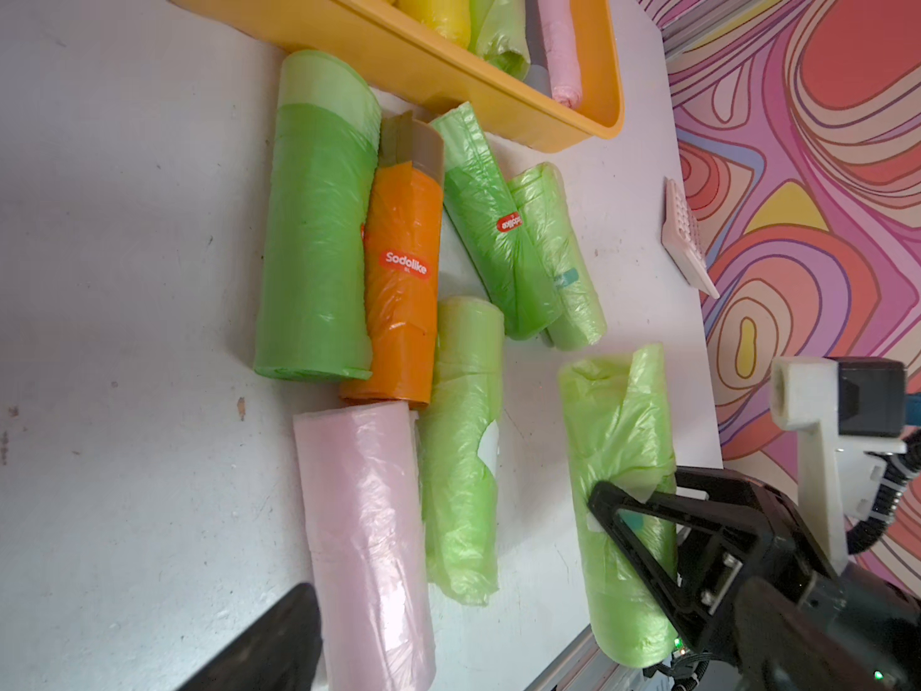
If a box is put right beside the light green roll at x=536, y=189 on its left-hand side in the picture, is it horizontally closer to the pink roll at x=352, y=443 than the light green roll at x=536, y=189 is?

yes

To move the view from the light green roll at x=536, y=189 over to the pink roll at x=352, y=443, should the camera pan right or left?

left

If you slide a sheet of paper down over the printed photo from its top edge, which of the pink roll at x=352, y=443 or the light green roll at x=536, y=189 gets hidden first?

the light green roll

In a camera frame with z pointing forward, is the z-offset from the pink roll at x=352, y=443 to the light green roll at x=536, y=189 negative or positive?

positive

